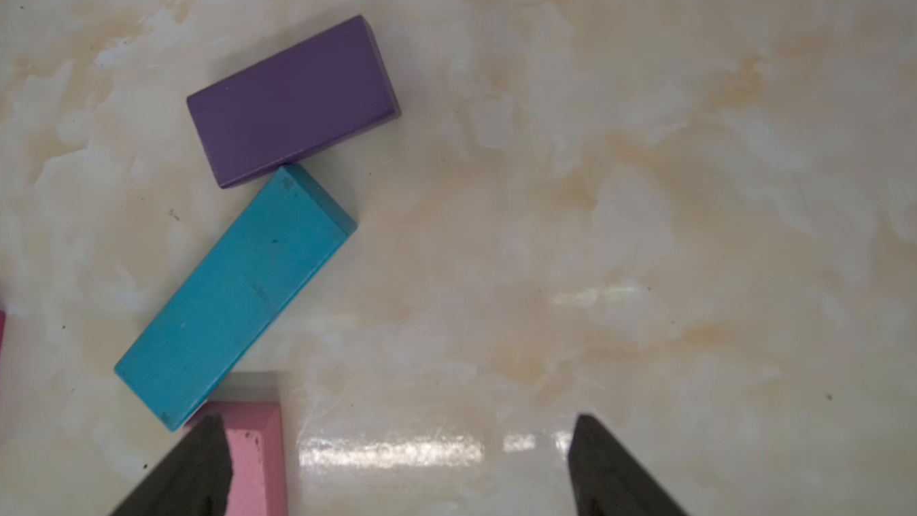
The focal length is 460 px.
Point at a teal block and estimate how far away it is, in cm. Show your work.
Position in the image: (291, 229)
Endpoints: (141, 399), (323, 191)
Size in pixels = sqrt((323 - 141)**2 + (399 - 191)**2) = 276 px
Real size ~ 9.0 cm
Distance = focal length * real size / size in pixels = 460 * 9.0 / 276 = 15.0 cm
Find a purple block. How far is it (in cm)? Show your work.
Position in the image: (308, 96)
Endpoints: (202, 143), (382, 64)
Size in pixels = sqrt((382 - 202)**2 + (143 - 64)**2) = 197 px
Real size ~ 6.1 cm
Distance = focal length * real size / size in pixels = 460 * 6.1 / 197 = 14.2 cm
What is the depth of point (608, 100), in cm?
14.2
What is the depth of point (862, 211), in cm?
13.6
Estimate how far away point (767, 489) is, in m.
0.147
